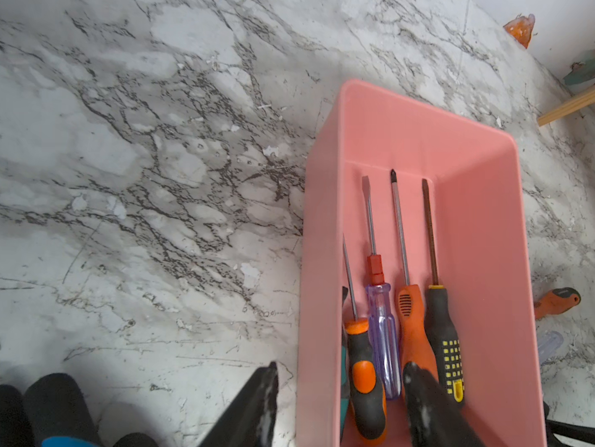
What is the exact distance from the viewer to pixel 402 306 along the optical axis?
223 millimetres

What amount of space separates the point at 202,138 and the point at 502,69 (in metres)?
0.39

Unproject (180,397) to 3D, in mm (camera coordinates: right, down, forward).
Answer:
(-69, 99, 186)

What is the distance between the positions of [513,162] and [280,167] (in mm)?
178

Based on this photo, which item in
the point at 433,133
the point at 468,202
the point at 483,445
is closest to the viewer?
the point at 483,445

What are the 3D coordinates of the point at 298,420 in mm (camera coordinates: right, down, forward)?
(3, 121, 189)

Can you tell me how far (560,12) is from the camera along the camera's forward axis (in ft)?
1.06

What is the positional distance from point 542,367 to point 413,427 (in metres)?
0.34

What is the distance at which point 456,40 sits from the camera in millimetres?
314

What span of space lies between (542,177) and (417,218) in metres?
0.24

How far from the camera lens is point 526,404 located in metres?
0.17

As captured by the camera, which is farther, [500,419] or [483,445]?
[500,419]

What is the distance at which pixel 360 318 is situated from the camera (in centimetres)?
21.1

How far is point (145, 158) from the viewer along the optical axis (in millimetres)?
199

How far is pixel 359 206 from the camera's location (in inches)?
9.38

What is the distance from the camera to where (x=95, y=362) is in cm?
17.8

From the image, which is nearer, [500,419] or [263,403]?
[263,403]

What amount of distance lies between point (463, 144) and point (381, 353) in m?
0.16

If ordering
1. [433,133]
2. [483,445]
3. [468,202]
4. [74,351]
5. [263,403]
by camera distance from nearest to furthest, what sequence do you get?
[483,445]
[263,403]
[74,351]
[433,133]
[468,202]

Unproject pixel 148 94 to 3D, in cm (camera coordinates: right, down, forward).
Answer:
(-9.6, -8.0, 20.5)

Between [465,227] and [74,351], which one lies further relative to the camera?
[465,227]

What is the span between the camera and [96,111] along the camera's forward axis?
195 millimetres

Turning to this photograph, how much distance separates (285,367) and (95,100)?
20.4 cm
